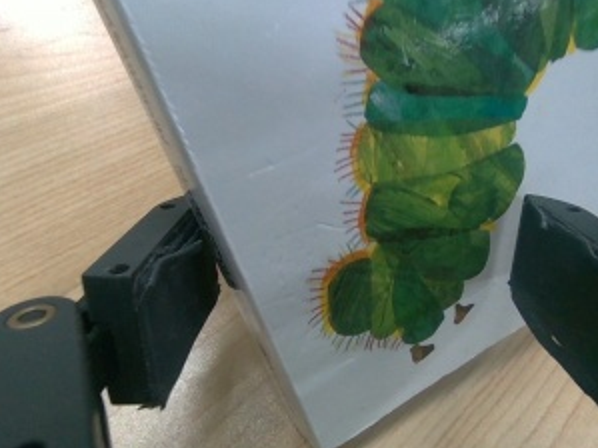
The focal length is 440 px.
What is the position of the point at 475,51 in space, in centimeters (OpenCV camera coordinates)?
(3.0, -3.0, 7.2)

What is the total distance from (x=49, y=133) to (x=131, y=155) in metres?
0.030

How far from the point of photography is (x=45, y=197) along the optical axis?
14.6cm

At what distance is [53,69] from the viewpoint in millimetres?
178

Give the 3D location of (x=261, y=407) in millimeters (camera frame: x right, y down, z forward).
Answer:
(-10, 49, 116)

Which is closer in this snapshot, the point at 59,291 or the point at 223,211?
the point at 223,211

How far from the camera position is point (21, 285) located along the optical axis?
0.130 meters

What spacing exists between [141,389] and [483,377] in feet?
0.311

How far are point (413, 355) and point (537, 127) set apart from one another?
5.4 cm

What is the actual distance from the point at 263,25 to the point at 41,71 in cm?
15.1

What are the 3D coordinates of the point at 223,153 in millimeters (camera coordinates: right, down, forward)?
(-11, -11, 68)

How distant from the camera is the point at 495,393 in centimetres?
12.0

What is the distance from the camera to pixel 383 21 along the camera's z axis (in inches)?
2.67

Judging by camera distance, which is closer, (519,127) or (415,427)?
(519,127)

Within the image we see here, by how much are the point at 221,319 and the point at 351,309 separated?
2.24 inches

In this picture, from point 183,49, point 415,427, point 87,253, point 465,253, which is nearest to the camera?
point 183,49

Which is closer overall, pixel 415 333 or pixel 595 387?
pixel 595 387

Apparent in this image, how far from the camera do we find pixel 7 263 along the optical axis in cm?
13.4

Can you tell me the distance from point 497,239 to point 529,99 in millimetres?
29

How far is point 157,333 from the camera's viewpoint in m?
0.074

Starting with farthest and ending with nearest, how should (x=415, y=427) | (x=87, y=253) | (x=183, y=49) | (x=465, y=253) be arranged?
(x=87, y=253) > (x=415, y=427) > (x=465, y=253) > (x=183, y=49)

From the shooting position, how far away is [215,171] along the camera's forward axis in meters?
0.068

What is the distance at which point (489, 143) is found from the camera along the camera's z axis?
8.0 centimetres
